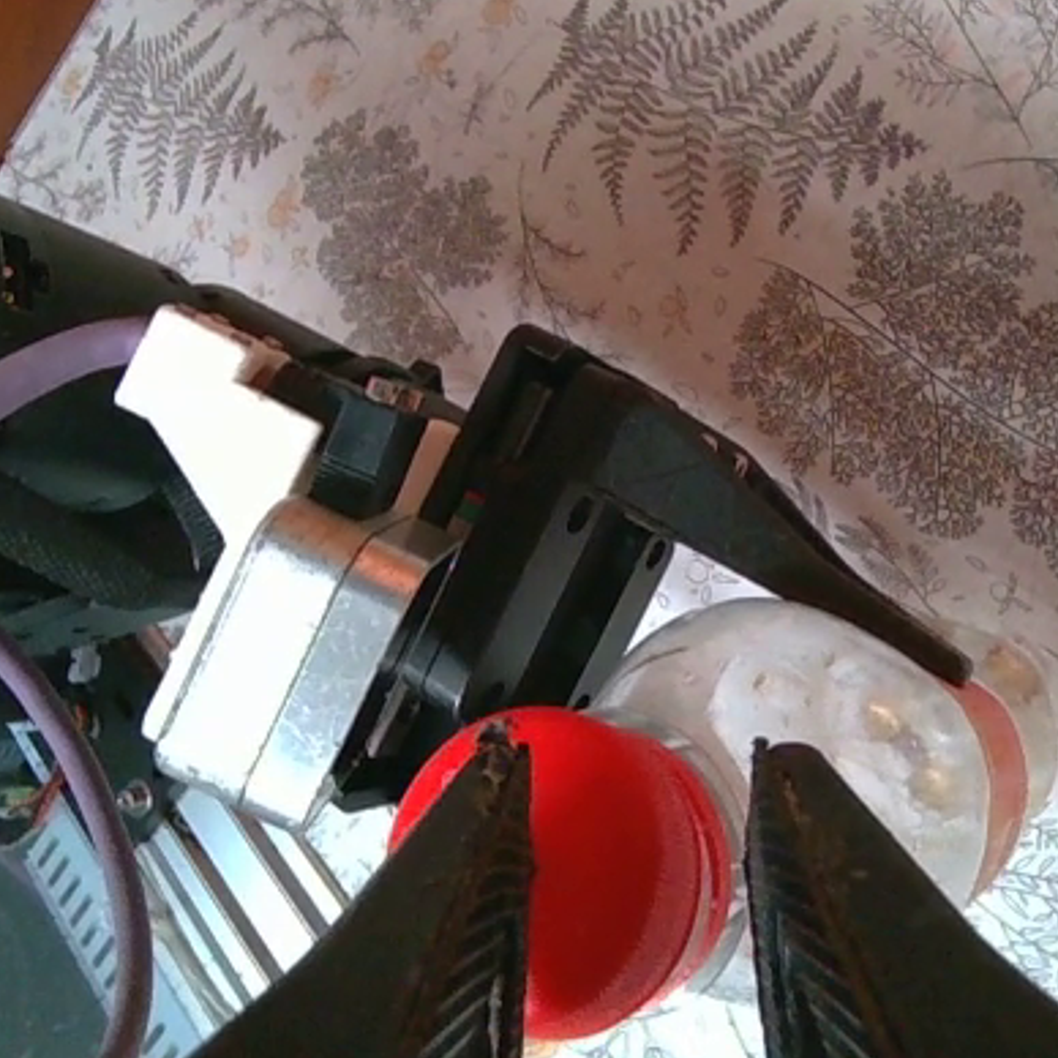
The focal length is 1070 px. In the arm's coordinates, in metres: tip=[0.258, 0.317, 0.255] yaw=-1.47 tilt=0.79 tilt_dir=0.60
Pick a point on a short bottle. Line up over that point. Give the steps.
Short bottle: pixel (914, 734)
Going straight down, the gripper lands at: (671, 791)
Error right in the picture ~ 0.006 m
Error up in the picture ~ 0.000 m
Picture right, in the arm's axes = (cos(yaw), sin(yaw)) = (cos(-1.47), sin(-1.47)) = (0.101, -0.995)
Picture up, in the arm's axes = (-sin(yaw), cos(yaw)) = (0.995, 0.101)
Move = error right * picture right + error up * picture up = 0.006 * (0.101, -0.995) + 0.000 * (0.995, 0.101) = (0.001, -0.006) m
New position = tip + move = (0.258, 0.317) + (0.001, -0.006) = (0.259, 0.311) m
Length of the move = sqrt(0.001**2 + (-0.006)**2) = 0.006 m
Lined up before the move (within 0.02 m)? 0.006 < 0.02, so yes
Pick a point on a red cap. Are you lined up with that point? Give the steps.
Red cap: pixel (603, 868)
Going straight down, the gripper lands at: (671, 791)
Error right in the picture ~ -0.006 m
Error up in the picture ~ -0.006 m
Picture right, in the arm's axes = (cos(yaw), sin(yaw)) = (cos(-1.47), sin(-1.47)) = (0.101, -0.995)
Picture up, in the arm's axes = (-sin(yaw), cos(yaw)) = (0.995, 0.101)
Move = error right * picture right + error up * picture up = -0.006 * (0.101, -0.995) + (-0.006) * (0.995, 0.101) = (-0.007, 0.005) m
New position = tip + move = (0.258, 0.317) + (-0.007, 0.005) = (0.251, 0.322) m
Length of the move = sqrt((-0.007)**2 + 0.005**2) = 0.009 m
Lined up (within 0.02 m)? 0.009 < 0.02, so yes
